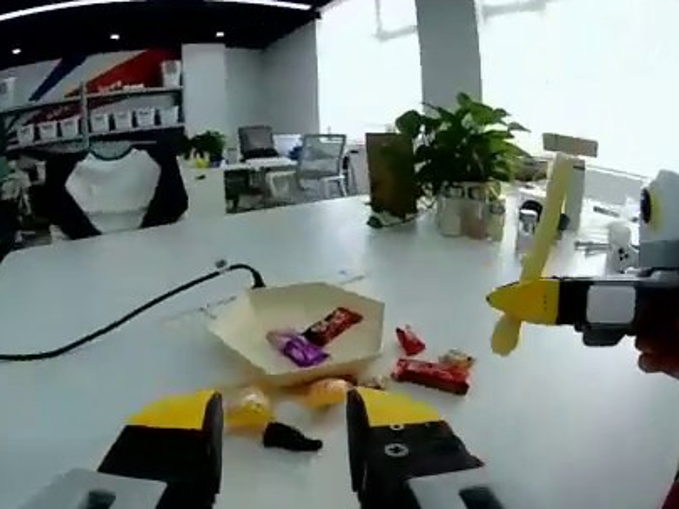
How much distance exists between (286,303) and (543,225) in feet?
1.188

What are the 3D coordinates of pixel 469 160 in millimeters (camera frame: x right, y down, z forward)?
(338, -233, 839)

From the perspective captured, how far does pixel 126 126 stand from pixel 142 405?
15.522ft

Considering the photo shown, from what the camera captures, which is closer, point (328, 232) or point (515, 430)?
point (515, 430)

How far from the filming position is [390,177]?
1.054 meters

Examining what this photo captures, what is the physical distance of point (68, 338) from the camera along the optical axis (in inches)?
14.45

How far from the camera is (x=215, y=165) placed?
2787mm

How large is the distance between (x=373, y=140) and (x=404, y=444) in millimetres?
1139

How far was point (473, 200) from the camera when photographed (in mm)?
835

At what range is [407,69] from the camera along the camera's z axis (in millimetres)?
2912

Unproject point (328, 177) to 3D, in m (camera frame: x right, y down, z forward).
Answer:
(-0.078, -0.596, 2.689)

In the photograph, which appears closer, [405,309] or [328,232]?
[405,309]

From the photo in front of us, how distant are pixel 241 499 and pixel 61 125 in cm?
500.1

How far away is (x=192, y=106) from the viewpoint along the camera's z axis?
13.966 ft

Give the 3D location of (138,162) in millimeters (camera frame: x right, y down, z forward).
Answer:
(-638, -296, 974)

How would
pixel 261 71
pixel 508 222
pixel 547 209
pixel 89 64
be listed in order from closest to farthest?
pixel 547 209 < pixel 508 222 < pixel 89 64 < pixel 261 71

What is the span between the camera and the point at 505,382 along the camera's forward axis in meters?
0.343

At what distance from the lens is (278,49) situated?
4.494m

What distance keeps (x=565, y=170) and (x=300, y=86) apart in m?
4.670

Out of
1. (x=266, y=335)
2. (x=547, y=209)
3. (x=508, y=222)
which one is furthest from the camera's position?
(x=508, y=222)

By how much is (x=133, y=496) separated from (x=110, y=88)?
523.1cm

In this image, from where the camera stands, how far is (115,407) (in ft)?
0.903

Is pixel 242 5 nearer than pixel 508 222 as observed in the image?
No
